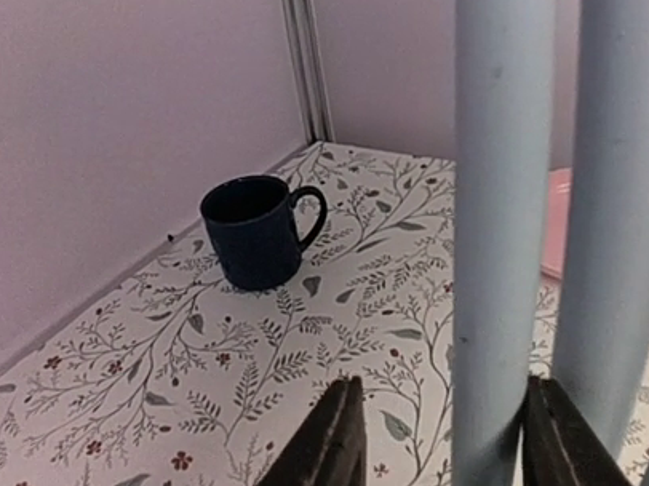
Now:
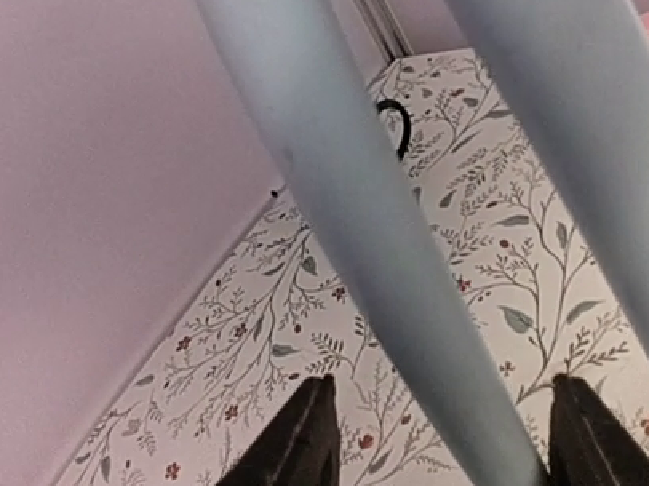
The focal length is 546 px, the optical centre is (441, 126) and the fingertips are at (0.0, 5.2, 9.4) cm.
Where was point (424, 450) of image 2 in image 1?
out of view
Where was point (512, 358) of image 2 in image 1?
[386, 462]
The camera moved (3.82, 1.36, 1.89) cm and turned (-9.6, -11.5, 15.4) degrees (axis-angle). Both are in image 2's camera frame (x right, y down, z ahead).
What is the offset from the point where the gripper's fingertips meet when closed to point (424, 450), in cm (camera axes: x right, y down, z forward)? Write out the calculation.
In image 1: out of view, so can't triangulate
Depth ≈ 29.6 cm
Right of the camera ≈ -1.0 cm
Down from the camera ≈ 20.0 cm
From the fingertips = (right, down, depth) − fingertips = (-1.0, 20.0, 29.6) − (0.0, 5.2, 9.4) = (-1.0, 14.8, 20.2) cm
Would closing now pinch that exact spot? no
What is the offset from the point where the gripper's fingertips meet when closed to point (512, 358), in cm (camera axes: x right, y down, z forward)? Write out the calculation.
In image 1: (386, 462)
Lens distortion: large, but it has little effect on this depth
Without the rotation = (386, 462) rotated by (9.6, 11.5, -15.4) degrees = (568, 339)
Parallax in x = 568 − 512 = 56 px
Pixels from centre = 568 − 441 = 127 px
Depth = (focal length × move right − pixels from centre × move ahead) ÷ parallax = (546 × 3.82 − 127 × 1.89) ÷ 56 = (2085.72 − 240.03) ÷ 56 = 1845.69 ÷ 56 = 33.0 cm
Right of the camera ≈ 4.6 cm
Down from the camera ≈ 15.1 cm
From the fingertips = (right, down, depth) − fingertips = (4.6, 15.1, 33.0) − (0.0, 5.2, 9.4) = (4.6, 9.9, 23.6) cm
Would closing now pinch that exact spot? no
